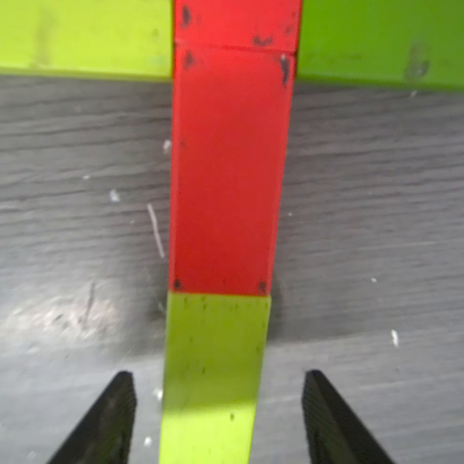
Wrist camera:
Q: How far sideways must you move the gripper to be aligned with the lime crossbar block near x=418, y=14 (cm)? Tell me briefly.
A: For the lime crossbar block near x=418, y=14: 4.7 cm right.
Q: Fingertips: closer than 20 cm to the red block near x=233, y=85? Reply YES or NO.
A: YES.
Q: How far in the gripper's pointing direction does the lime crossbar block near x=418, y=14 lie beyond the fingertips (cm)? Tell me briefly.
A: Approximately 2.7 cm.
